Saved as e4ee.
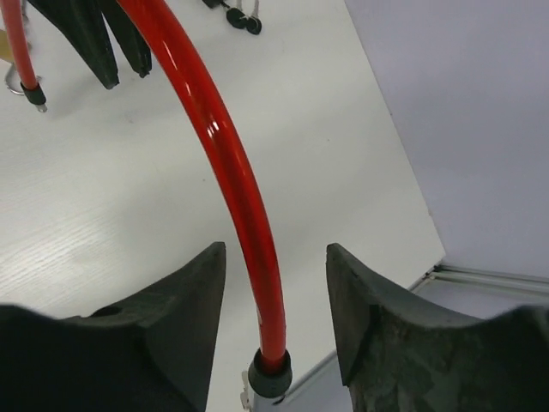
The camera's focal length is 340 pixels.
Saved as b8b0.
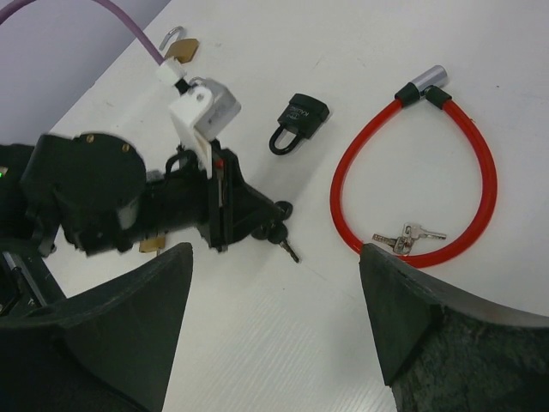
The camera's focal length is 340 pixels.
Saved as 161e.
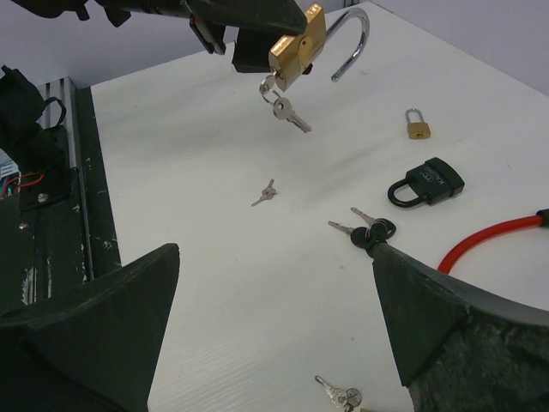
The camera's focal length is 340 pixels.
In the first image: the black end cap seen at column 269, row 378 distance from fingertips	6.0 cm
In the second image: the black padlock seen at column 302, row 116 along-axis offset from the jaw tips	29.4 cm
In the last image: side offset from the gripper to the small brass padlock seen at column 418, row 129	21.1 cm to the right
